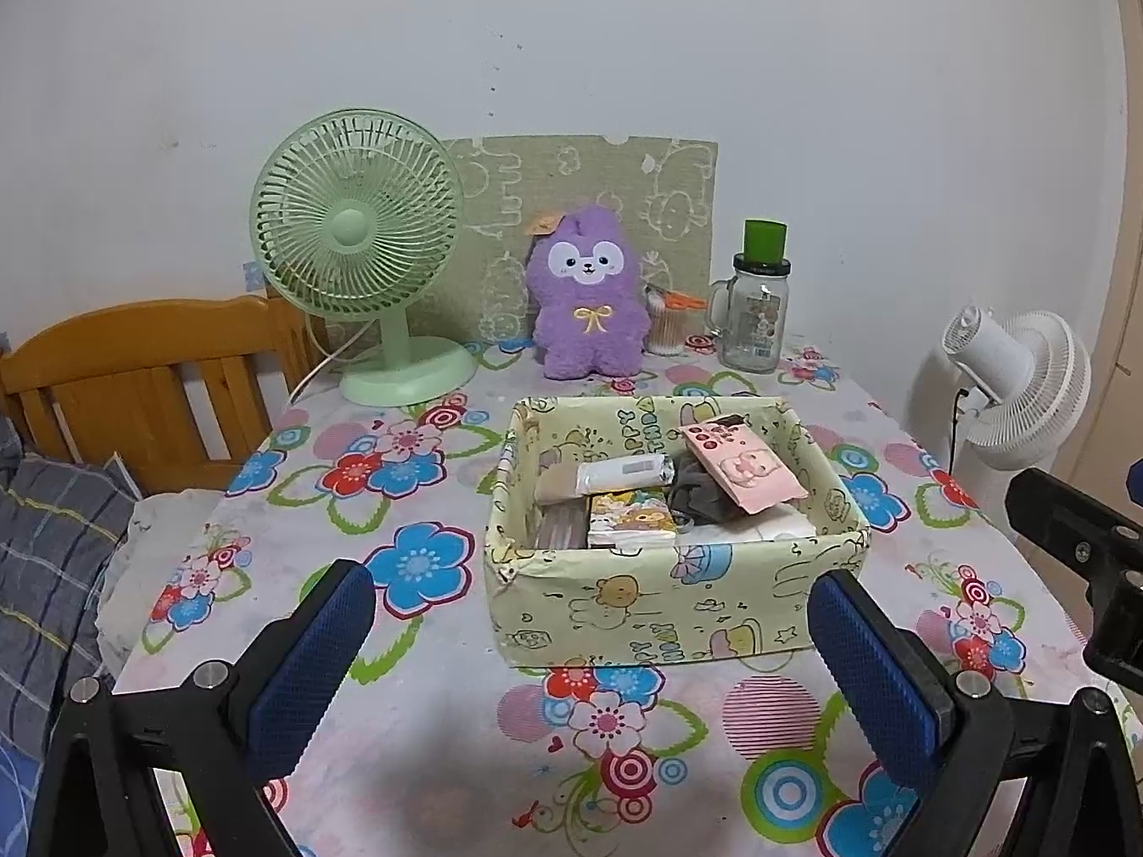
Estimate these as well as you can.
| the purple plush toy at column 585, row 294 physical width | 12.9cm |
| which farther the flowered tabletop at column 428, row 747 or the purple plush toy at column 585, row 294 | The purple plush toy |
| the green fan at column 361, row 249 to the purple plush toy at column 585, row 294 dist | 25.9cm |
